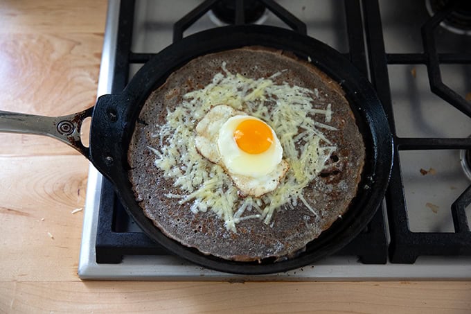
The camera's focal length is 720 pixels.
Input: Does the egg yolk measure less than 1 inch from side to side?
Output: No.
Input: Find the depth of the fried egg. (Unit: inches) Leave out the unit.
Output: 28.6
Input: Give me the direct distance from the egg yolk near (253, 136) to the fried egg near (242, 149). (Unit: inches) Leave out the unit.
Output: 0.7
